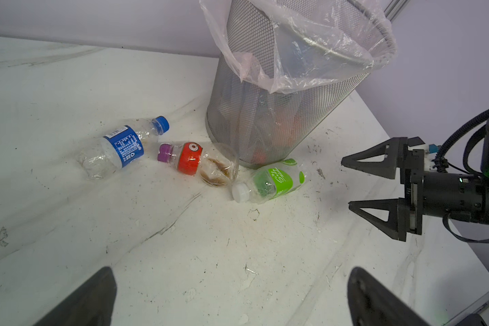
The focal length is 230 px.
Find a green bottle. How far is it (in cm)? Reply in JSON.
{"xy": [279, 178], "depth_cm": 42.5}
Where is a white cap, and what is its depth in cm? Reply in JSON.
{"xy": [241, 191], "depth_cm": 43.6}
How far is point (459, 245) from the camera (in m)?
0.568
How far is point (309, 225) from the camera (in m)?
0.462
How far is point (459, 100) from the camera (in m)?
0.629
